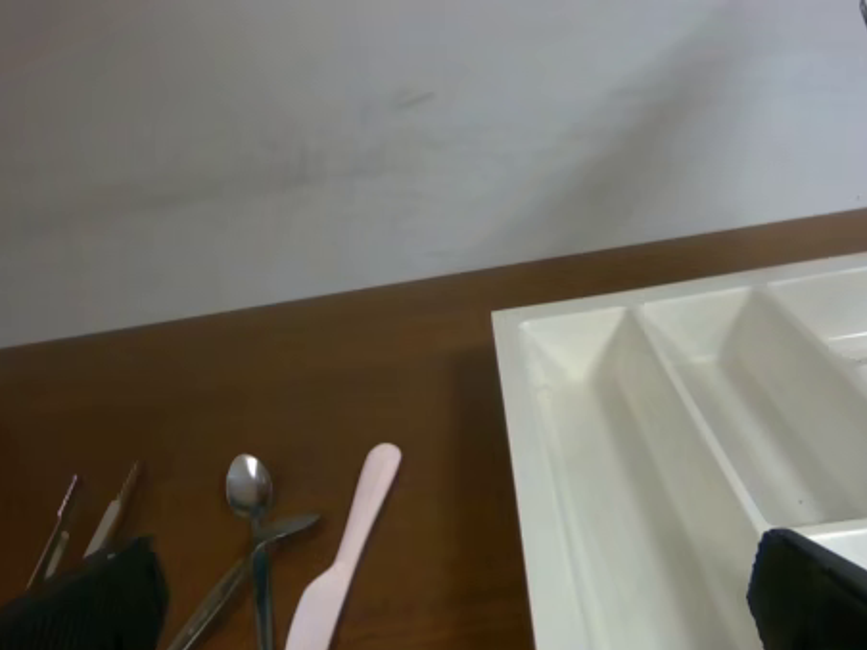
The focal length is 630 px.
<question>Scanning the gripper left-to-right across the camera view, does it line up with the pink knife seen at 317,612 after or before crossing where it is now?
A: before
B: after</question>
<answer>A</answer>
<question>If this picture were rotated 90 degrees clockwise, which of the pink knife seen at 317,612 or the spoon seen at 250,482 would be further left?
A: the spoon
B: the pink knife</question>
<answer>B</answer>
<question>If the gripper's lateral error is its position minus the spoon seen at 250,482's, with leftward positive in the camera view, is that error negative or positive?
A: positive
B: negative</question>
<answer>B</answer>
